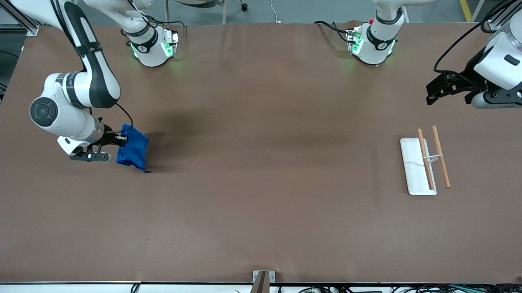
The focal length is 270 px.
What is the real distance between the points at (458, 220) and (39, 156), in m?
1.740
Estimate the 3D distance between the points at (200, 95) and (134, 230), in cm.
63.9
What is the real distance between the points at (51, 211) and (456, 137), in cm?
171.2
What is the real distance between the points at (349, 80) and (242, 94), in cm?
51.0
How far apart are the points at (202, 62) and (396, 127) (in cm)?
95.2
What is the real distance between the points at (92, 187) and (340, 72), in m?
1.215
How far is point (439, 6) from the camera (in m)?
2.489
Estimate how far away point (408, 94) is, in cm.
122.3
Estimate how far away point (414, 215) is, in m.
1.032
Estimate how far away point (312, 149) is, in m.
1.136
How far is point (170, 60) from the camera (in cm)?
131.6
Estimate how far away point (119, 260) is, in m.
0.995
